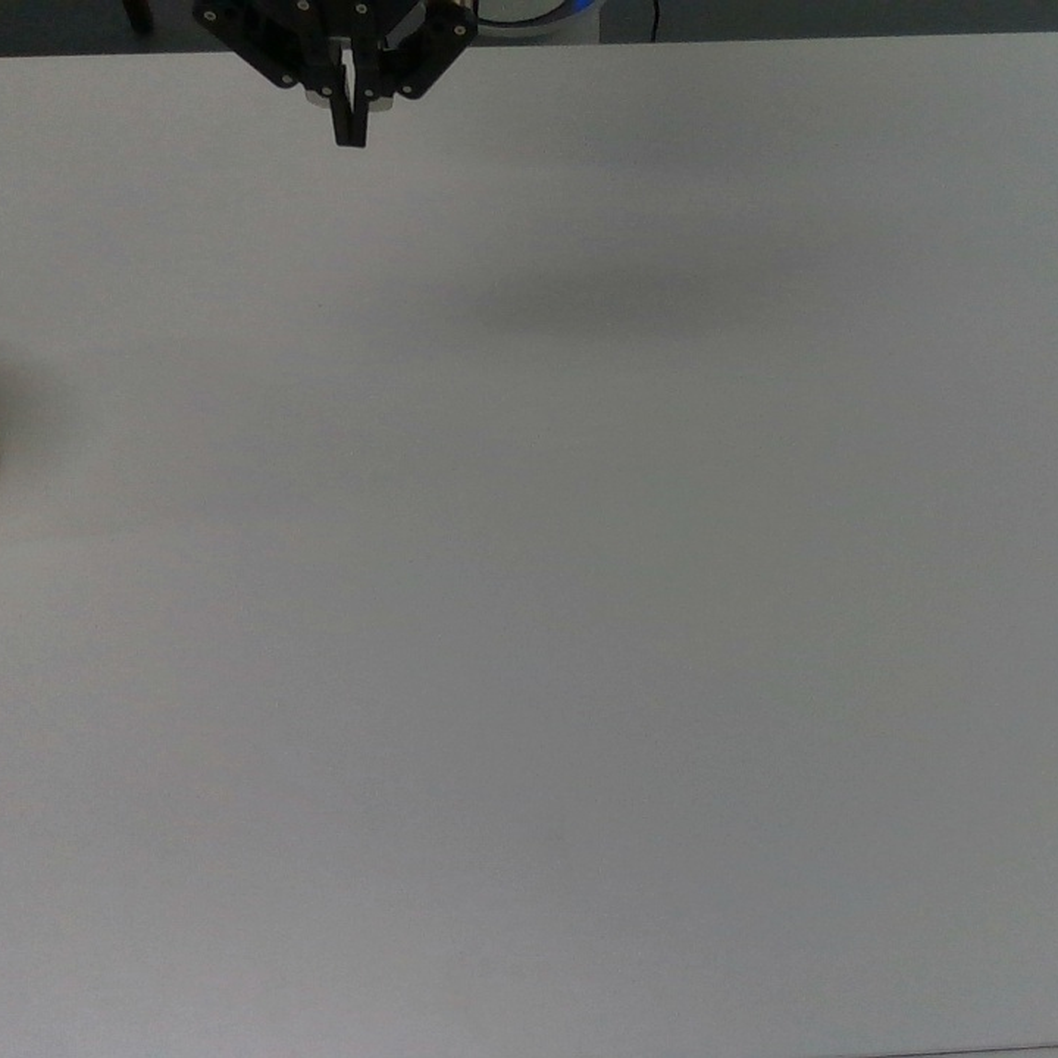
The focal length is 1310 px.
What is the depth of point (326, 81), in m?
0.62
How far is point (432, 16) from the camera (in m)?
0.60
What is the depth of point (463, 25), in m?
0.59
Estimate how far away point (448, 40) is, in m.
0.60
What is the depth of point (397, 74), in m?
0.62
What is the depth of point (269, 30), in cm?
62.0
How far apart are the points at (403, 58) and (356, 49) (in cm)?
3.4
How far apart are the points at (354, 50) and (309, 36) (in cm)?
2.1
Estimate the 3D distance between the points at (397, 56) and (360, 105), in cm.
3.0
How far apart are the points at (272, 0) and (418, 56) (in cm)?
6.9
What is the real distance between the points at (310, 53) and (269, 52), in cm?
2.2
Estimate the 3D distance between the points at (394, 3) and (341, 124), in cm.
8.8
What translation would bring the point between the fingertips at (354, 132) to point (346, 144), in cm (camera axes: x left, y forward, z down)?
0.3, -0.8, 0.8
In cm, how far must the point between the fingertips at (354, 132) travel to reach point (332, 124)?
1.8
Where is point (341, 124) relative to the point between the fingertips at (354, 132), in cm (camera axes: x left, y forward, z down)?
0.2, -2.2, 0.2
